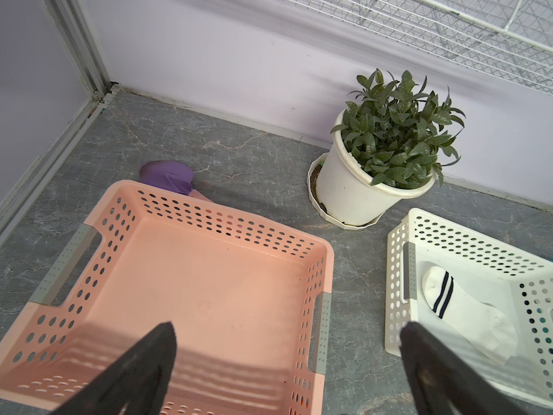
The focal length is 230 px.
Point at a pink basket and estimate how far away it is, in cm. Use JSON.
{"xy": [199, 280], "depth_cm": 33.7}
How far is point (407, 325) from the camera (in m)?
0.095
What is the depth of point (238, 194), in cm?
42.1
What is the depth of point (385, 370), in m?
0.342
